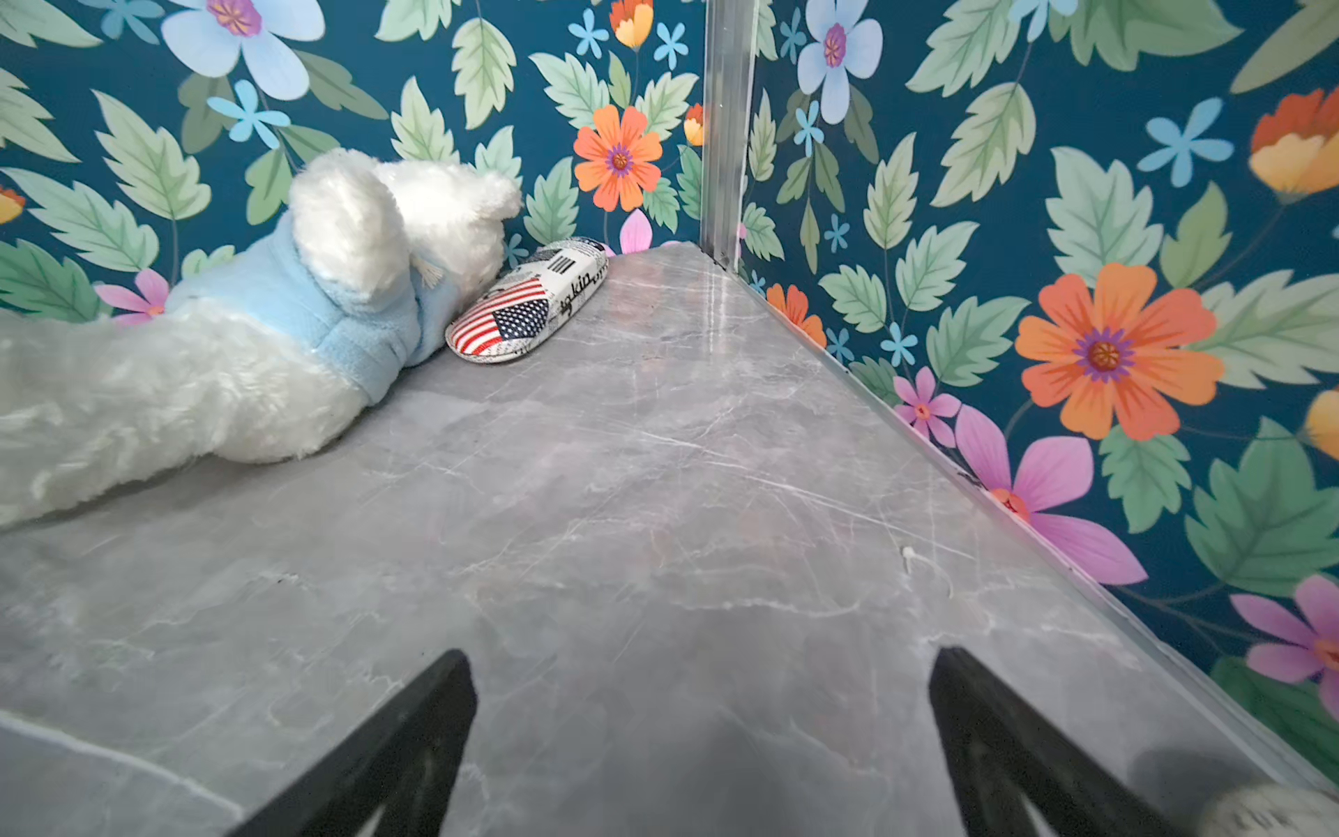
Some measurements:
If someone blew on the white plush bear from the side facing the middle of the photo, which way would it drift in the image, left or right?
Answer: Left
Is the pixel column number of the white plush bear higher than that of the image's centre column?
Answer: No
